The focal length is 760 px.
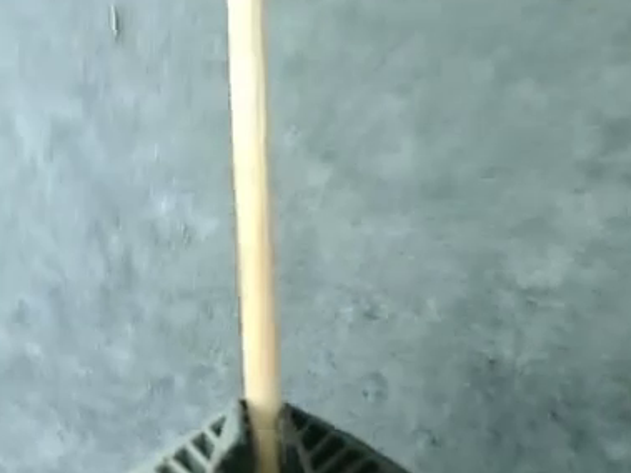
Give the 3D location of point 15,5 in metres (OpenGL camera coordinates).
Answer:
(-0.088, 0.067, -0.229)

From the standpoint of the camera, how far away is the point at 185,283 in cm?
19.9

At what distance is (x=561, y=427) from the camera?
179 millimetres

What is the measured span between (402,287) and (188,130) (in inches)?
2.90

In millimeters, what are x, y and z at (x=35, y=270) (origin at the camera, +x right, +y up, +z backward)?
(-76, -9, -205)

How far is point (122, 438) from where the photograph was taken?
19.1 centimetres

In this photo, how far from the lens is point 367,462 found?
0.348 feet

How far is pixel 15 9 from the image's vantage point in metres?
0.228

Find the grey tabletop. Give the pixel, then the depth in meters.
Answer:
[601,149], 0.196 meters

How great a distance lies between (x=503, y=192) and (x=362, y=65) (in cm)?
5.2

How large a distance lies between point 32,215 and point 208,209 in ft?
0.162

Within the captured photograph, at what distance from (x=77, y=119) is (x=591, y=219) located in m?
0.142

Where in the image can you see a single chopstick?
(245, 197)

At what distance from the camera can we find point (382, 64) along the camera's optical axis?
210 millimetres

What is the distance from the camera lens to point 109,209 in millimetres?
207

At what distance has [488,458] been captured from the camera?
0.589 ft
